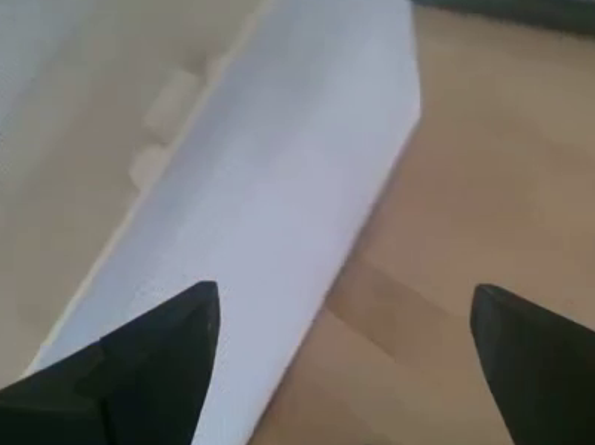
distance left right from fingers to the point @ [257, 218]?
3.4 cm left
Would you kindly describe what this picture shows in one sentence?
A blurry close-up shows two dark gripper fingers above a brown surface, with a pale, straight-edged object running diagonally across the view and a dark edge at the top.
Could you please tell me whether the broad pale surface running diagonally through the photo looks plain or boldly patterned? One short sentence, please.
It looks plain, with no bold pattern.
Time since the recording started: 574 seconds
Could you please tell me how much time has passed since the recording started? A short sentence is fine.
574 seconds have passed since the recording started.
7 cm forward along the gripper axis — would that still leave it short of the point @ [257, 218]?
Yes
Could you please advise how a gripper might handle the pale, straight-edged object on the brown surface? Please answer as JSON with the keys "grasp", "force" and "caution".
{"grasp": "close the fingers on either side of a free edge, if one can be reached", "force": "gentle", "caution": "get a sharper view first, and keep it level in case it holds anything"}
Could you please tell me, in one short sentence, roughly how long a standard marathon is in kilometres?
A standard marathon is about 42.2 kilometres long.
